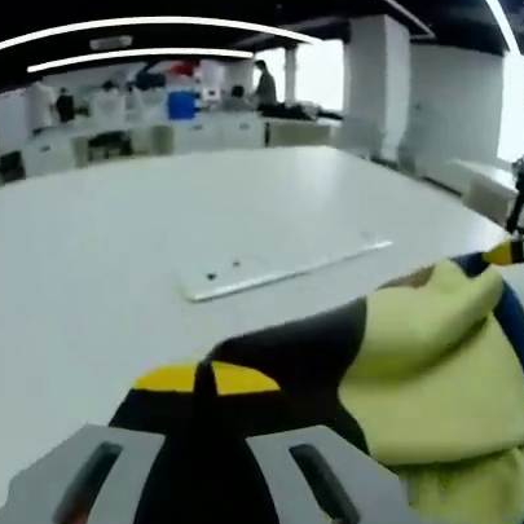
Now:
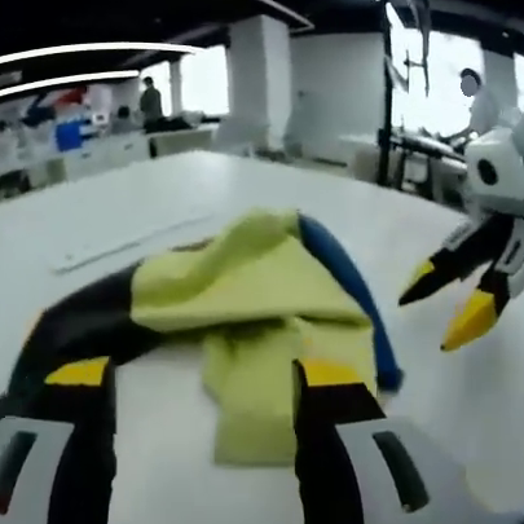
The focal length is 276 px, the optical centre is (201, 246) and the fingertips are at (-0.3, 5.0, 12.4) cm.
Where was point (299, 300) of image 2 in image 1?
[515, 425]
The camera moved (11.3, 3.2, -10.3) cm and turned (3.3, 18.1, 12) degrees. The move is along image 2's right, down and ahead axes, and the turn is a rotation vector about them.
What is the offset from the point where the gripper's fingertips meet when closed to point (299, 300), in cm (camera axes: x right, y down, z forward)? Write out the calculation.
Match in image 1: (515, 425)
Lens distortion: too large to triangulate
Estimated depth ≈ 20.8 cm
Right of the camera ≈ 7.8 cm
Down from the camera ≈ 4.3 cm
Offset = (right, down, depth) − fingertips = (7.8, 4.3, 20.8) − (-0.3, 5.0, 12.4) = (8.1, -0.7, 8.4) cm
Would closing now pinch that exact spot? no
